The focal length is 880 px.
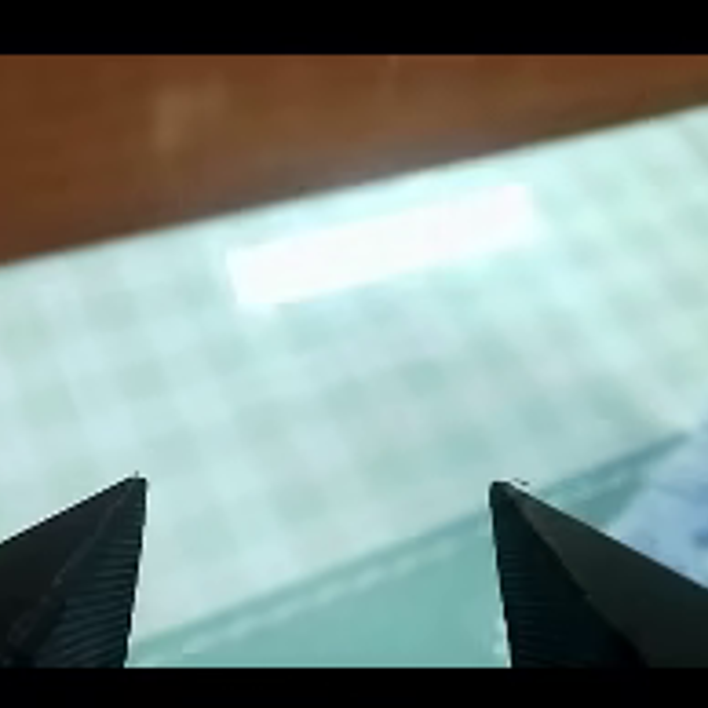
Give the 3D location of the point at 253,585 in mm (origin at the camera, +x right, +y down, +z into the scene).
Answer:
(-74, 172, 645)

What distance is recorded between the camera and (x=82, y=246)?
0.804 meters

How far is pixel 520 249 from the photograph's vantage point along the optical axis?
892 mm

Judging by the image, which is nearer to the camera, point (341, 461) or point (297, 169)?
point (341, 461)

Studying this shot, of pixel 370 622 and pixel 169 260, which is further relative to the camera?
pixel 169 260

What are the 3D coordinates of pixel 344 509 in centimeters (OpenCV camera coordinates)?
(-0.7, 12.3, 69.3)

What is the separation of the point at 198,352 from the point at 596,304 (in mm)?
390

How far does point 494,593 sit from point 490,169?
18.79 inches

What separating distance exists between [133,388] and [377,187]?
0.342m

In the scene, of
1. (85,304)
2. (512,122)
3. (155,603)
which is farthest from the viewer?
(512,122)

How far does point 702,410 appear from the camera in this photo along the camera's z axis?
81.5 centimetres

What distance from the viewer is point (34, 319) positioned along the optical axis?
2.449ft

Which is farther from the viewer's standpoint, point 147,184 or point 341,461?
point 147,184

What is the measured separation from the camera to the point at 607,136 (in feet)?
3.370

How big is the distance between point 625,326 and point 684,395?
0.086 m

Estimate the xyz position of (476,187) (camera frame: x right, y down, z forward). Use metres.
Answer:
(0.129, -0.176, 0.935)

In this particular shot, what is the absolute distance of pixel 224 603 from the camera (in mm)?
634

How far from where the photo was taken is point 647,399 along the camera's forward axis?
80.9 cm

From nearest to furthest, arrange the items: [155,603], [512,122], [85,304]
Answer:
[155,603], [85,304], [512,122]

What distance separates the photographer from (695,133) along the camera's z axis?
1.060 meters

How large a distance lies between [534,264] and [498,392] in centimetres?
16.7

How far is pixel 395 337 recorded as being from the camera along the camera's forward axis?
0.800m

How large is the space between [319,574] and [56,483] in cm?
21.3
